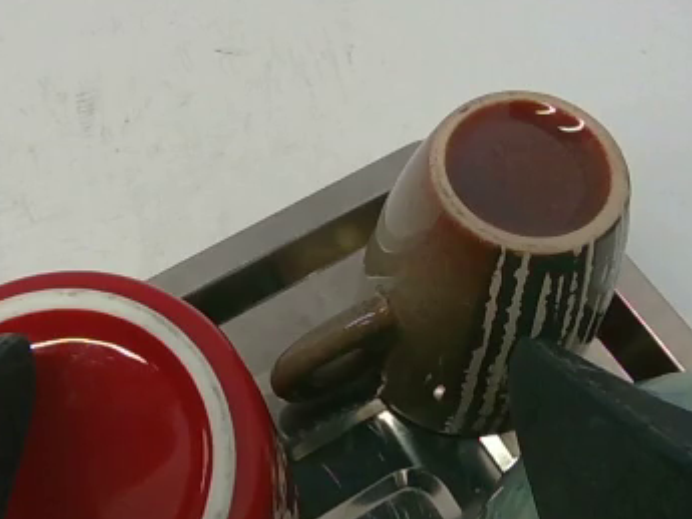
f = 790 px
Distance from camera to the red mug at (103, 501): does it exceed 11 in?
no
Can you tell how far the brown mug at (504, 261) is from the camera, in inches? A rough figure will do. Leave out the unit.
6
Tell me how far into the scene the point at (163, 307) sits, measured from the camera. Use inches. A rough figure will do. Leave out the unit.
6
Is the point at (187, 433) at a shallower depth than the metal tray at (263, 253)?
yes
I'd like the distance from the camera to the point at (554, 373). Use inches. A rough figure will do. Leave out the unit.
5
